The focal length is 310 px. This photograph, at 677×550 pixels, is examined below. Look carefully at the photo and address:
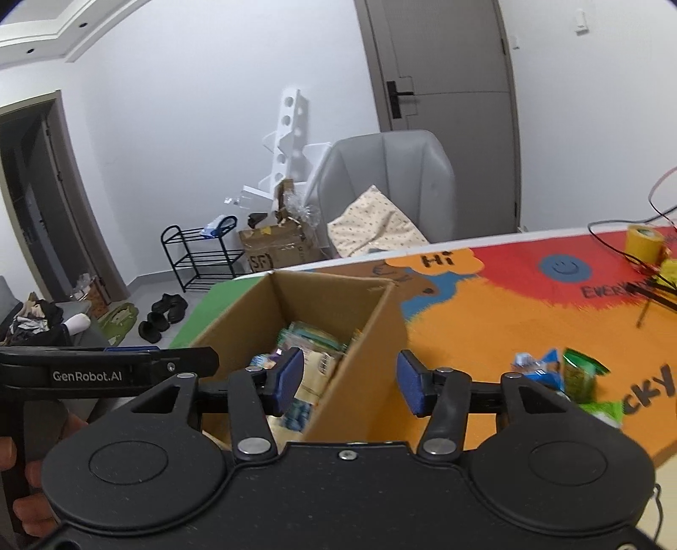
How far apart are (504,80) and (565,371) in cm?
198.5

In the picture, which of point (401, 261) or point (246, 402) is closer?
point (246, 402)

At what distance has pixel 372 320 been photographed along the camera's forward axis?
260 mm

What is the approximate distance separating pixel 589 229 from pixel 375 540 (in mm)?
717

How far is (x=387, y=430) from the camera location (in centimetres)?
27.6

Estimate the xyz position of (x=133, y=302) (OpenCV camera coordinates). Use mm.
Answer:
(-1909, 204, 2363)

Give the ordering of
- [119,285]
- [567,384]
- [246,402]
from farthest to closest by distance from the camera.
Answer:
1. [119,285]
2. [567,384]
3. [246,402]

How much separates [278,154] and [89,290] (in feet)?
6.978

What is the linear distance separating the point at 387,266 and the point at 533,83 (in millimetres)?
1578

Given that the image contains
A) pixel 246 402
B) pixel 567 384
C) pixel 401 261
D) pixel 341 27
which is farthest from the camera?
pixel 341 27

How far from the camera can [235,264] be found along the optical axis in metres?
2.181

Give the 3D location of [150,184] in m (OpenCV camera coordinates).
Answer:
(-1.525, -0.737, 2.047)

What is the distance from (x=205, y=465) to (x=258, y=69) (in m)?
2.122

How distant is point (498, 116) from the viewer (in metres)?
1.638

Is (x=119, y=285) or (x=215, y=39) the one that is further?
(x=119, y=285)

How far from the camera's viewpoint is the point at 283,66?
5.240 feet

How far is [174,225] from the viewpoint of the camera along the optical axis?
218.8 cm

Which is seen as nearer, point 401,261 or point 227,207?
point 401,261

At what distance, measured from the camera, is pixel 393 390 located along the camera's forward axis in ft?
1.040

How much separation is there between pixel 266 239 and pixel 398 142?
1.067 m

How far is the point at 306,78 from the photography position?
5.371ft

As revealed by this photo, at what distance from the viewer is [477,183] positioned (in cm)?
189.1

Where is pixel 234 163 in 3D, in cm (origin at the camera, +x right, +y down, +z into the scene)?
(-75.3, -78.0, 193.6)
